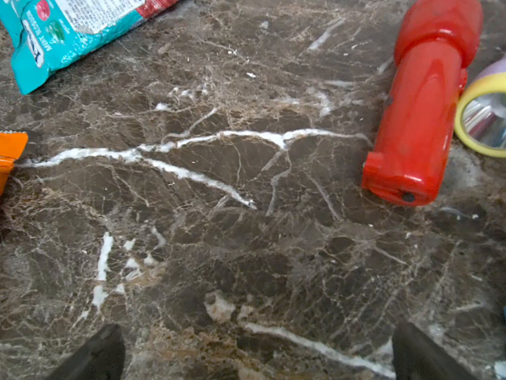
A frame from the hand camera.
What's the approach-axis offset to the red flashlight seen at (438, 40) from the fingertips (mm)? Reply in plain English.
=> Looks like 114 millimeters.
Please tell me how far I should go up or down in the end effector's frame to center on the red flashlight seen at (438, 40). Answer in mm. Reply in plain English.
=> Move the gripper 86 millimeters up.
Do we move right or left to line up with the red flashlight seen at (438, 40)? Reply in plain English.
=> Pretty sure it's right.
